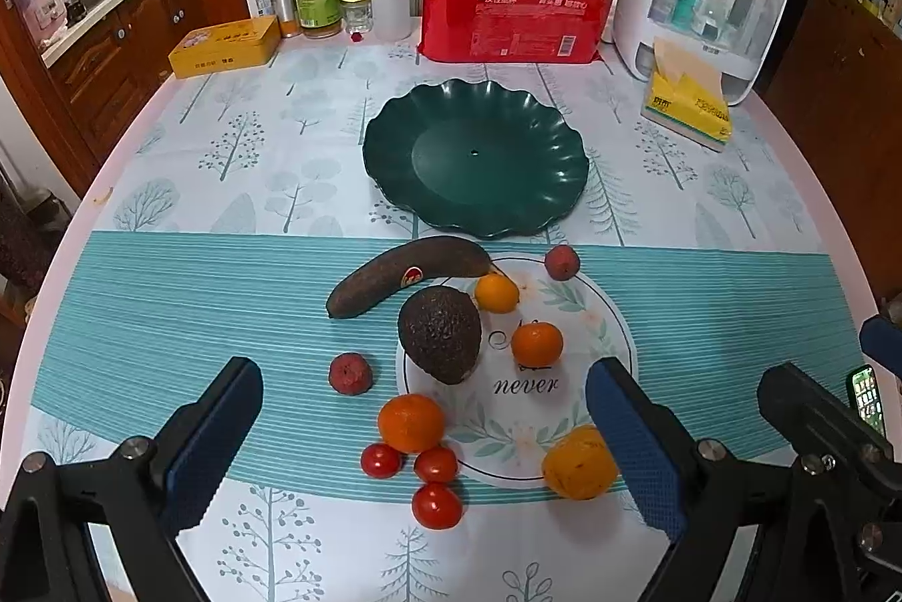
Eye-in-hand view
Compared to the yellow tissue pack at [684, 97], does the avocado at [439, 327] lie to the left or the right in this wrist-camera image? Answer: Left
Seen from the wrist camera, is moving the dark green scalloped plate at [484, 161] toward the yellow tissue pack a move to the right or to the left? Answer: Right
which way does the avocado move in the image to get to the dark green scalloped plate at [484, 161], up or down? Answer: Up
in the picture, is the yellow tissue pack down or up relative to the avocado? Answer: Up
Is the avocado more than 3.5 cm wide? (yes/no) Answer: Yes
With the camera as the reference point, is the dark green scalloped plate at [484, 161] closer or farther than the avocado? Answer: Farther
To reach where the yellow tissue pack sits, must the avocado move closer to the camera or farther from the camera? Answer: Farther
